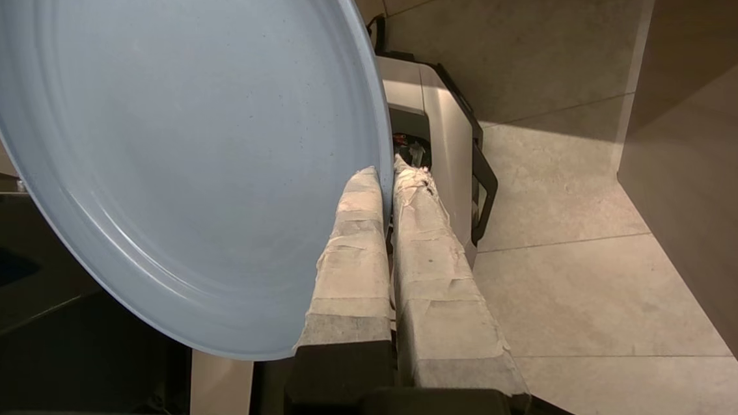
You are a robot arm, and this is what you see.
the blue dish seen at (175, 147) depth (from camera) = 190 millimeters
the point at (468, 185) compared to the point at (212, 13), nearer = The point at (212, 13)
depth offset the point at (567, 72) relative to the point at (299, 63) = 826 millimeters
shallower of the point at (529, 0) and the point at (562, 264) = The point at (529, 0)
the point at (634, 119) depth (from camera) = 885 millimeters
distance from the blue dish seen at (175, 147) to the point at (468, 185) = 780 millimeters
